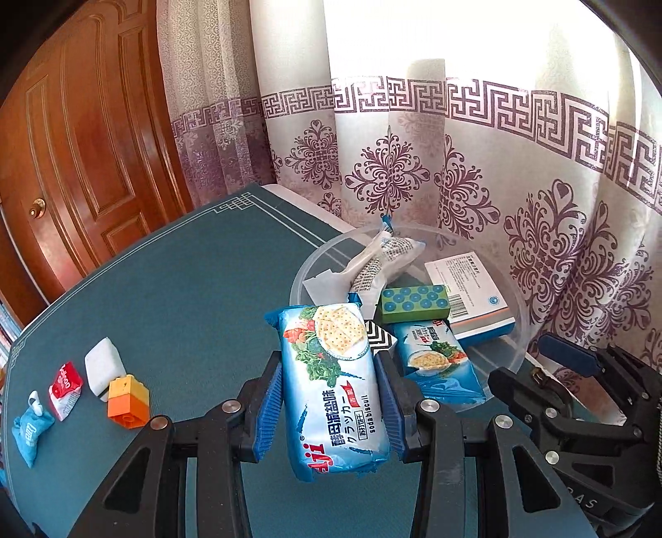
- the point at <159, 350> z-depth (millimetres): 226
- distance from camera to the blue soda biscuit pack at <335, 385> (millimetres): 103
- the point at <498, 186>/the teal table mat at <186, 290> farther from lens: teal table mat at <186, 290>
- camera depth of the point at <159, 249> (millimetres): 366
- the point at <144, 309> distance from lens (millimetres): 269
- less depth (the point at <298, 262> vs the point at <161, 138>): point at <298, 262>
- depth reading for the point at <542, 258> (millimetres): 164
